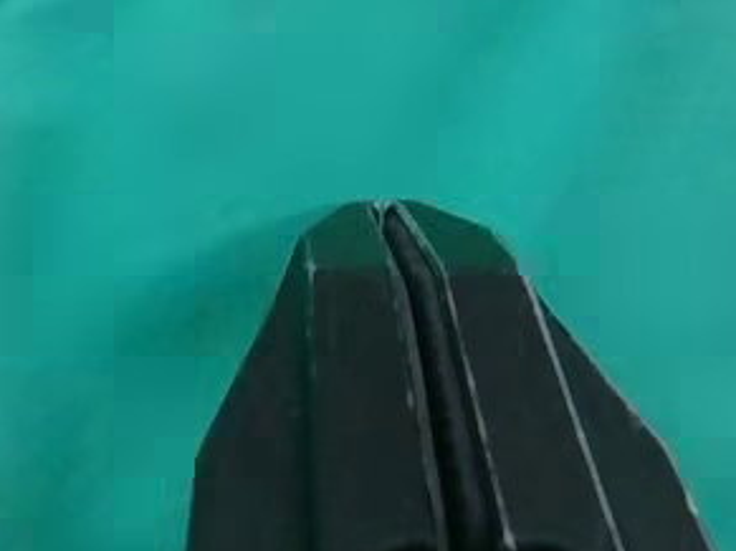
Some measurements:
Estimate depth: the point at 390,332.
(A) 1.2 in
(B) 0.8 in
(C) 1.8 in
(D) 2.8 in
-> (D) 2.8 in
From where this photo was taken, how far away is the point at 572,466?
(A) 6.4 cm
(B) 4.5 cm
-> (A) 6.4 cm
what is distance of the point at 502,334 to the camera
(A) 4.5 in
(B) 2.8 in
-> (B) 2.8 in
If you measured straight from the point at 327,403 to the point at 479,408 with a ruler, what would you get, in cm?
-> 1.0 cm
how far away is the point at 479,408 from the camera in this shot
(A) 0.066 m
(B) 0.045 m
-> (A) 0.066 m
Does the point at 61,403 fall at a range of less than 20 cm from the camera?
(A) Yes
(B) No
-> (A) Yes
